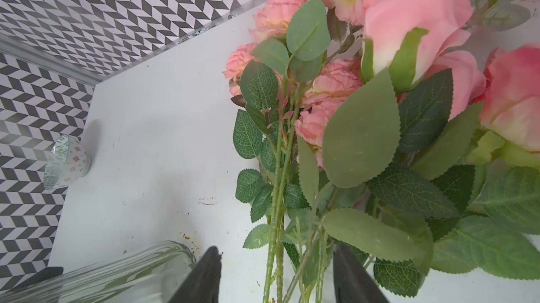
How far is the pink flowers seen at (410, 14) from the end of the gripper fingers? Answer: 14.0 centimeters in a straight line.
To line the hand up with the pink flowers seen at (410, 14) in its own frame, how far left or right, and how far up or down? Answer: Move the gripper 8.2 centimeters right and 8.5 centimeters up.
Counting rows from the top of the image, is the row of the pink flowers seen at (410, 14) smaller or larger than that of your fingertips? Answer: The row number is smaller for the pink flowers seen at (410, 14).
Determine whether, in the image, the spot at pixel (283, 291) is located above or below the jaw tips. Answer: The spot at pixel (283, 291) appears below the jaw tips in the image.
